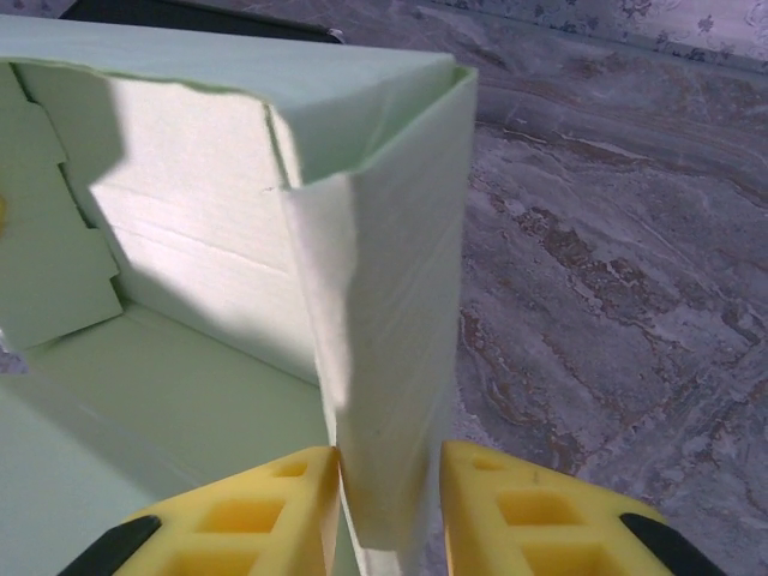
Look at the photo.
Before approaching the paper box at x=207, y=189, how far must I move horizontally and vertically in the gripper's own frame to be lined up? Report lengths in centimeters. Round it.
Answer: left by 5, then up by 4
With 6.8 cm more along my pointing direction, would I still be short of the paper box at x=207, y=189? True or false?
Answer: False.
